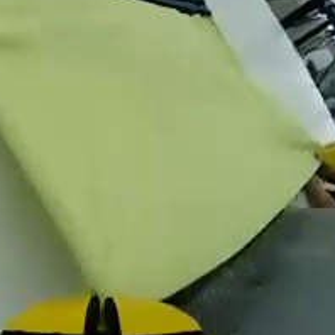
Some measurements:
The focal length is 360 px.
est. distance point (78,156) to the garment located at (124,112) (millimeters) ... 56
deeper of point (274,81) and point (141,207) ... point (274,81)
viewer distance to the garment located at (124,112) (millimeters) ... 235
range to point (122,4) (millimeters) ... 300
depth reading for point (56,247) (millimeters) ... 176
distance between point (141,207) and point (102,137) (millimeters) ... 47
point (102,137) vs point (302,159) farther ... point (302,159)
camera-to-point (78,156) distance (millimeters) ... 192
